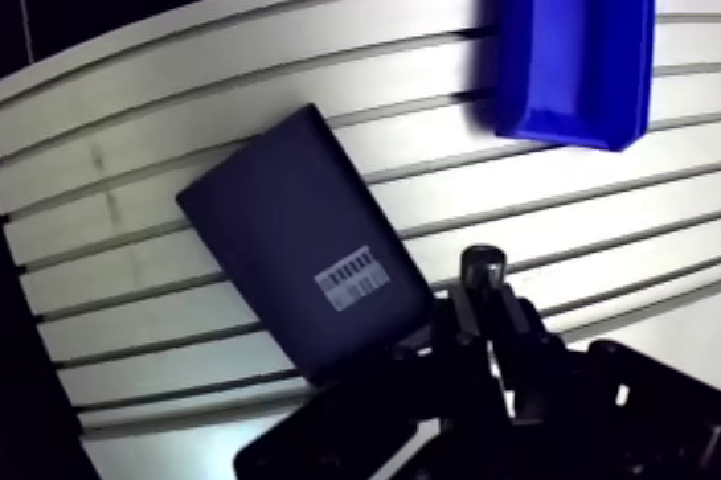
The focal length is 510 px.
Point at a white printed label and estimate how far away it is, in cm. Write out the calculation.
Location: (355, 277)
Opposite edges: (326, 295), (377, 262)
Span in pixels = √((377 - 326)² + (295 - 262)²) = 61 px
Real span ≈ 4.9 cm
Depth = focal length × real span / span in pixels = 510 × 4.9 / 61 = 41.0 cm
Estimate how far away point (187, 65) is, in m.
0.356
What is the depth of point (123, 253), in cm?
38.7
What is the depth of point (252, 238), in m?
0.391
